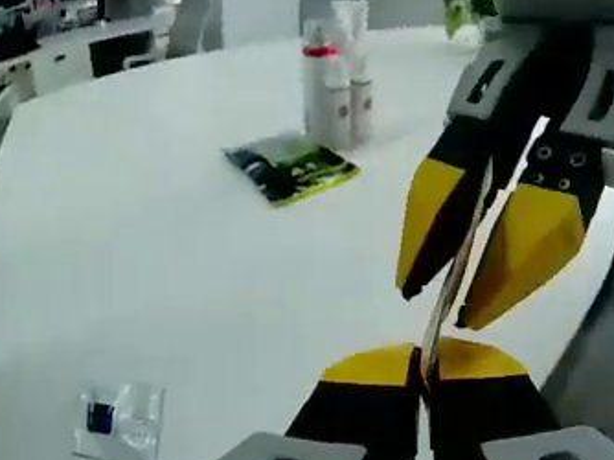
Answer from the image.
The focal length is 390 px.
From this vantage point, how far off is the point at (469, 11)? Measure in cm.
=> 99.6 cm.
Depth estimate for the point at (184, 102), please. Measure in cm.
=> 69.6 cm.
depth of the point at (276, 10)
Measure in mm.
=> 2785 mm.
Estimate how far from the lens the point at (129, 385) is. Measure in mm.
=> 235 mm.
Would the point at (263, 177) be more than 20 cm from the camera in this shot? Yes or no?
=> Yes.
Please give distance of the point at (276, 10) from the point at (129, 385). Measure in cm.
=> 314.1 cm.
